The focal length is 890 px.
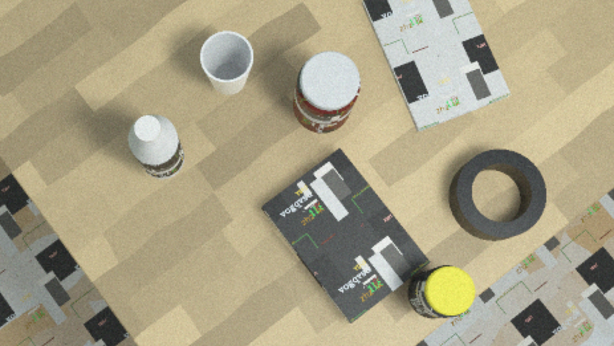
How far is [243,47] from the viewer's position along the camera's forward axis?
3.751 ft

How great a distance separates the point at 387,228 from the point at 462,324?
0.720 meters

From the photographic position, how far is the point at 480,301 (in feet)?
5.988

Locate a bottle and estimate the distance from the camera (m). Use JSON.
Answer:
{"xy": [157, 146], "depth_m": 1.039}

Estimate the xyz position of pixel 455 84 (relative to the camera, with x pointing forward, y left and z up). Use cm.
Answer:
(121.9, -19.9, 11.9)

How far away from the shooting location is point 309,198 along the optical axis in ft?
3.823

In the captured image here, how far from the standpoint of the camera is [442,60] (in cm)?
122.3

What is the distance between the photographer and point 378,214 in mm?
1167

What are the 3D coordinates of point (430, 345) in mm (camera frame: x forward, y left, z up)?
(1804, -245, -343)

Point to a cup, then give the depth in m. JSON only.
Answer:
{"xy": [227, 61], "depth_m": 1.209}

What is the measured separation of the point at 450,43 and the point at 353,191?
0.247 meters

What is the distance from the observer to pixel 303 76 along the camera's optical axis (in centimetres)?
108.2

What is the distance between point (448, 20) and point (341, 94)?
243 millimetres

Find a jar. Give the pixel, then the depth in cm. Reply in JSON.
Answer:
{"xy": [442, 292], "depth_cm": 106.3}

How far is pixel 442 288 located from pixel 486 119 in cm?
27.5

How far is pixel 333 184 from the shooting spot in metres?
1.170

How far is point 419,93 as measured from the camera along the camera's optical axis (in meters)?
1.213
